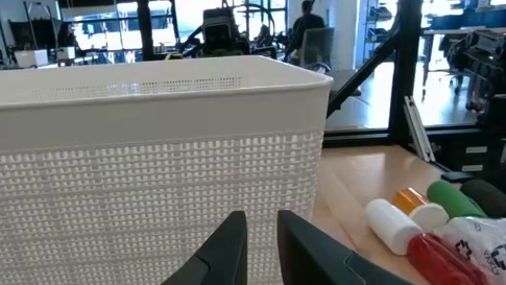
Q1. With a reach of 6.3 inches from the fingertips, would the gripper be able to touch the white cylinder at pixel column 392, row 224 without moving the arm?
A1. no

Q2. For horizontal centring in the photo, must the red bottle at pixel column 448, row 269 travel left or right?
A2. left

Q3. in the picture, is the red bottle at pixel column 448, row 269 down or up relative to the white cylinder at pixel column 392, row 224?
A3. down

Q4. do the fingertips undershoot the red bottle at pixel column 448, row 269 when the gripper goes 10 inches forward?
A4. no

